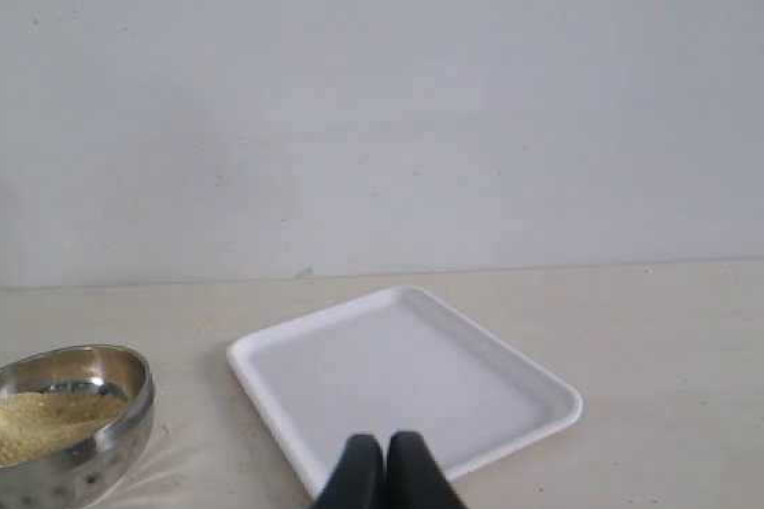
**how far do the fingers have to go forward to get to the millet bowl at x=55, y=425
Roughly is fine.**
29 cm

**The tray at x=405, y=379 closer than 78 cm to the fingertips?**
Yes

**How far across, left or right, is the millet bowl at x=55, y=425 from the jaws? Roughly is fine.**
Left 22 cm

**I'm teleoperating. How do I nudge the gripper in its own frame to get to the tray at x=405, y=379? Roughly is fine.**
Right 2 cm / down 17 cm / forward 37 cm

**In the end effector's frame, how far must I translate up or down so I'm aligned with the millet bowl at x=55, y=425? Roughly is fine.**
Down 16 cm

